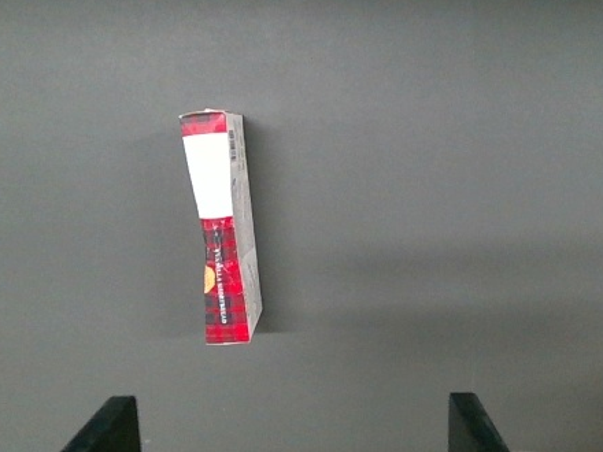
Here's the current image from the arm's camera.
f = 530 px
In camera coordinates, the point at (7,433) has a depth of 61 centimeters.
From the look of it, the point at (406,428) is 58 centimeters from the camera.
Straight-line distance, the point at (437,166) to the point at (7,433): 55 centimeters.
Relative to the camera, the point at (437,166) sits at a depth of 53 centimeters.
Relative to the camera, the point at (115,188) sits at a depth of 55 centimeters.
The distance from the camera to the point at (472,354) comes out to 56 centimeters.
